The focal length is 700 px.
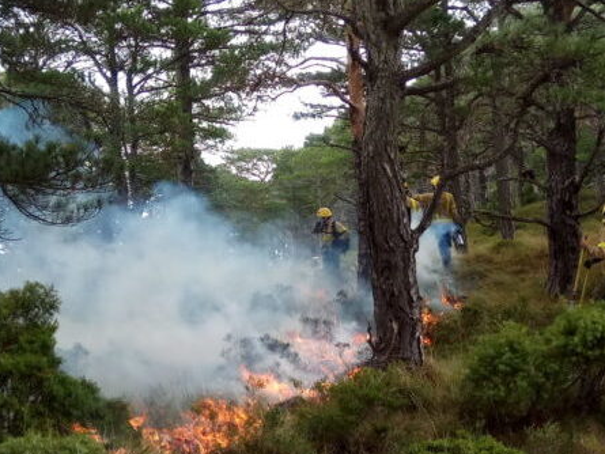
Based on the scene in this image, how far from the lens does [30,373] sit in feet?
20.5

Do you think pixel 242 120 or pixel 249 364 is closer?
pixel 249 364

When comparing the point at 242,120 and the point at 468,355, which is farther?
the point at 242,120

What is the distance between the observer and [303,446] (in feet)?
19.8

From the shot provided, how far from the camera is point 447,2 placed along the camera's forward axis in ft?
46.6

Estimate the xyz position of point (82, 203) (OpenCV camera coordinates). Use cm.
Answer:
(-244, -26, 759)

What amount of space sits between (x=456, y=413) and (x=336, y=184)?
92.4ft

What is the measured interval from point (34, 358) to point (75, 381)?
524mm

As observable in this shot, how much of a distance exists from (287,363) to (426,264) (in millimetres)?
5806

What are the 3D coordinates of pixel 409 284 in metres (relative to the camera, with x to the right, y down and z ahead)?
(1.11, 0.60, 7.48)

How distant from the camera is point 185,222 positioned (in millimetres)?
18910

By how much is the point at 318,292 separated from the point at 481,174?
14.6 meters

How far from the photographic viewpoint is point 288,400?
755cm

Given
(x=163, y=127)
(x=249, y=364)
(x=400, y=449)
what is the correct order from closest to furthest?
(x=400, y=449) → (x=249, y=364) → (x=163, y=127)

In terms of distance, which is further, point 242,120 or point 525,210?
point 525,210

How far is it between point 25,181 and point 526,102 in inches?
222

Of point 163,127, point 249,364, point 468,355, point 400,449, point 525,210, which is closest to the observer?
point 400,449

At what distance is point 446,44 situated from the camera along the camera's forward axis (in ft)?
43.0

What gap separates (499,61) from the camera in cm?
793

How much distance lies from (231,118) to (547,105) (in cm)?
1014

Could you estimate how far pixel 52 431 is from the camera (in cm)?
574

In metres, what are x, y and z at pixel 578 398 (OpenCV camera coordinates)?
(2.47, 1.54, 6.56)

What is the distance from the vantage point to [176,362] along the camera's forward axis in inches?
446
